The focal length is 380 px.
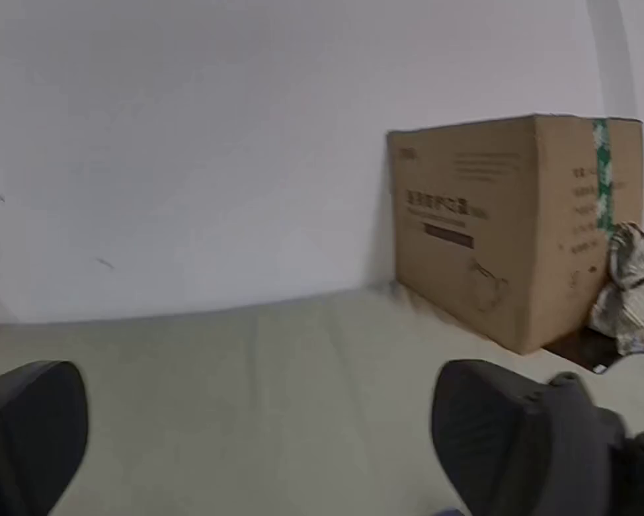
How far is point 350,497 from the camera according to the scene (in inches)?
18.04

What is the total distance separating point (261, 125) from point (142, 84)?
376 mm

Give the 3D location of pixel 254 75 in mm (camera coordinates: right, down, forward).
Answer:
(-189, -537, 998)

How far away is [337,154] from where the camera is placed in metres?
1.146

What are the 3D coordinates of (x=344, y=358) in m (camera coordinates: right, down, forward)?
(0.053, 0.224, 0.828)

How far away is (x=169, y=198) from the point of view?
100.9 centimetres

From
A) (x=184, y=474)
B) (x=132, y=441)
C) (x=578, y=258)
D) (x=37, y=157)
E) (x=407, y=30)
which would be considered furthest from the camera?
(x=407, y=30)

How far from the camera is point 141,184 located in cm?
97.2

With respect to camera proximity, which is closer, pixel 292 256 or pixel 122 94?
pixel 122 94

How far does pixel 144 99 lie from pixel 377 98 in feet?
2.408

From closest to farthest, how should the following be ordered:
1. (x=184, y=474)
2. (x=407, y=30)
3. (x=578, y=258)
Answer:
(x=184, y=474) → (x=578, y=258) → (x=407, y=30)

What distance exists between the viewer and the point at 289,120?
1067mm

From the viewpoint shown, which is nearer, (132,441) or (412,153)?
(132,441)

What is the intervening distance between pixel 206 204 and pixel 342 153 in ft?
1.476

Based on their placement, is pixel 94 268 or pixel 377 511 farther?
pixel 94 268

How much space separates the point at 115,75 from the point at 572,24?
207.9 cm

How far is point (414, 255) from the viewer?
1.177m

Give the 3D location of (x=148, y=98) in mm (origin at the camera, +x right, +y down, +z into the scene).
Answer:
(-489, -447, 914)

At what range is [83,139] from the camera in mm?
881

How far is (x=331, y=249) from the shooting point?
121.7 centimetres

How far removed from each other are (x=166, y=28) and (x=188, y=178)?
46.0 cm

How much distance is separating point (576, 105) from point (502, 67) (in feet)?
1.917

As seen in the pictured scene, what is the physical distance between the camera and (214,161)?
3.365 ft
